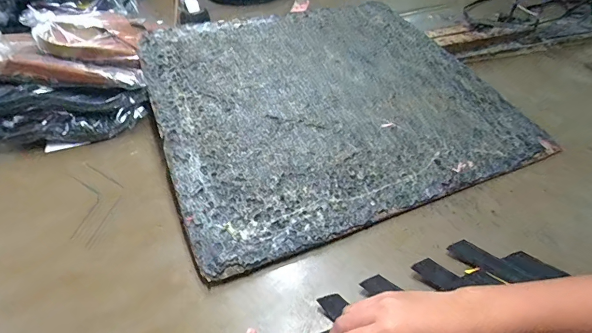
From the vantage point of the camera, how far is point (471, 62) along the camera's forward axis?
0.782 m

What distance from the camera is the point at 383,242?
48.5 centimetres

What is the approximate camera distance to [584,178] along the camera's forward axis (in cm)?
54.0

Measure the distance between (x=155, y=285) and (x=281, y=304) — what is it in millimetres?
158

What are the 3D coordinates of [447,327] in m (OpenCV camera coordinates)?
(0.129, 0.137, 0.326)

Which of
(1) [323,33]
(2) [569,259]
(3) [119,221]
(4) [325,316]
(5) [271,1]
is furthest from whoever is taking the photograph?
(5) [271,1]

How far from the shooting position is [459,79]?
68.6 centimetres

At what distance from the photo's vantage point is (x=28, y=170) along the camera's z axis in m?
0.621

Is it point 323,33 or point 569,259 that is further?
point 323,33

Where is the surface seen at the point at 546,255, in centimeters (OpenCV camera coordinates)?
(30.5, 10.8, 46.4)

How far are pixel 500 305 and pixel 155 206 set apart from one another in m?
0.446

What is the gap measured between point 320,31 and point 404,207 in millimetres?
450

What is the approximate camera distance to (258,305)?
1.430ft

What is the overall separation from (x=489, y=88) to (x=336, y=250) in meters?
0.433

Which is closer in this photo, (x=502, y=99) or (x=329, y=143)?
(x=329, y=143)

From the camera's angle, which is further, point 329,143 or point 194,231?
point 329,143

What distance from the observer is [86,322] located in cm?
43.5

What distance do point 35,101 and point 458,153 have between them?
2.298 ft

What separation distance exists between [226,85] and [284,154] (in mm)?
186

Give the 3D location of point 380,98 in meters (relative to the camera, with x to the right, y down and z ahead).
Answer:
(0.148, -0.120, 0.651)

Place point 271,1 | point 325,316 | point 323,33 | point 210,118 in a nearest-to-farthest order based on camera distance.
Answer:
point 325,316, point 210,118, point 323,33, point 271,1

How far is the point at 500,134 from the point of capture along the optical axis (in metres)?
0.603

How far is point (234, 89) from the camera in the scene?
64.5 centimetres
